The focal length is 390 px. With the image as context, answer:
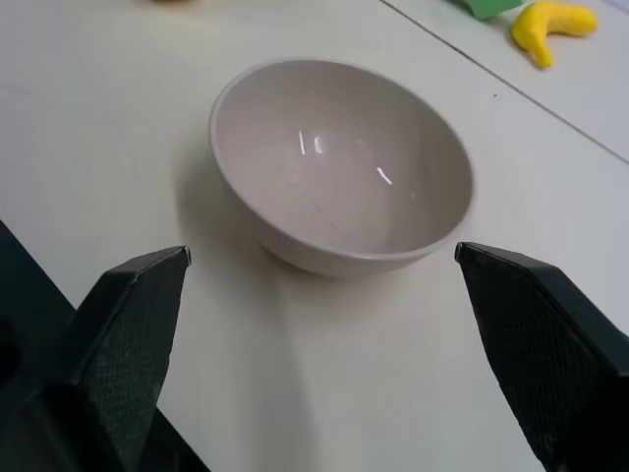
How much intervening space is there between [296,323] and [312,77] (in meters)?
0.132

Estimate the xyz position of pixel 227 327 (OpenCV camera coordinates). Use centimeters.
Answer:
(-3.7, 4.2, 17.6)

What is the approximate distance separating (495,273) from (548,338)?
2.0cm

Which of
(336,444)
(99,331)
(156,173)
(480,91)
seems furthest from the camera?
(480,91)

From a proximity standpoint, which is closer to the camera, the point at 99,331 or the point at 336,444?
the point at 99,331

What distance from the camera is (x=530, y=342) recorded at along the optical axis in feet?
0.233

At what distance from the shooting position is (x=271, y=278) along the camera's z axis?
0.641 ft

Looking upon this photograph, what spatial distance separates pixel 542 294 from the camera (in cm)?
6.9

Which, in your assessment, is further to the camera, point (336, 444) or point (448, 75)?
point (448, 75)

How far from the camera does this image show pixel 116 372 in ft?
0.205

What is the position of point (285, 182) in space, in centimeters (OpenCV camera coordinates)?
(-1.3, -3.0, 22.0)

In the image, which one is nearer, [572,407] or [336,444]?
[572,407]

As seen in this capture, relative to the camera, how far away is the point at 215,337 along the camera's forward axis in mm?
173

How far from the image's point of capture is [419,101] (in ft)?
0.705

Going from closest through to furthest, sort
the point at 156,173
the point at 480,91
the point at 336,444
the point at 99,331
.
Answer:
the point at 99,331 < the point at 336,444 < the point at 156,173 < the point at 480,91

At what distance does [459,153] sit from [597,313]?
0.505ft

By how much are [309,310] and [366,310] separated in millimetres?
29

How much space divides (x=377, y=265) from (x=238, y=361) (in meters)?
0.074

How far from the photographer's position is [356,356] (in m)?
0.182

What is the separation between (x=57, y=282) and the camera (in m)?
0.171

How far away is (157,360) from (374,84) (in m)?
0.191

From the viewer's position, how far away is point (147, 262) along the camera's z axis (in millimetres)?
85

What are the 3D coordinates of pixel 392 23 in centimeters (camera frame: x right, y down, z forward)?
(8.1, -20.6, 37.2)
